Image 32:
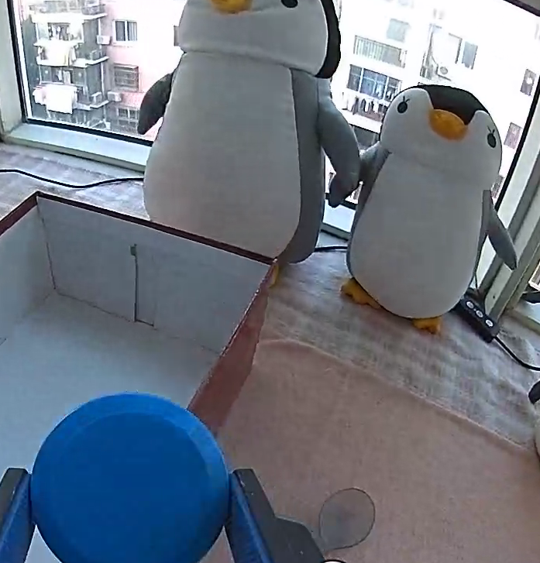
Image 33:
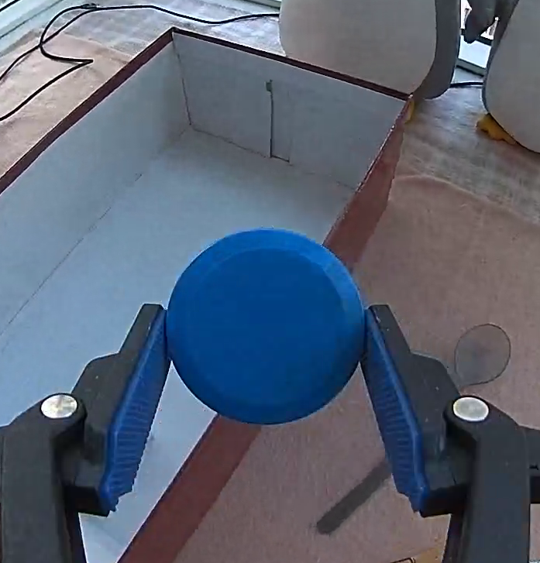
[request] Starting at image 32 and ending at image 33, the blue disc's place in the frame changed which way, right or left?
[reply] Right
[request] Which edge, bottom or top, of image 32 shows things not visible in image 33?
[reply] Top
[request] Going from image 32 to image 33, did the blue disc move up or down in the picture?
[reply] Up
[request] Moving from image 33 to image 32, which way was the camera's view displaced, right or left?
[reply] Right
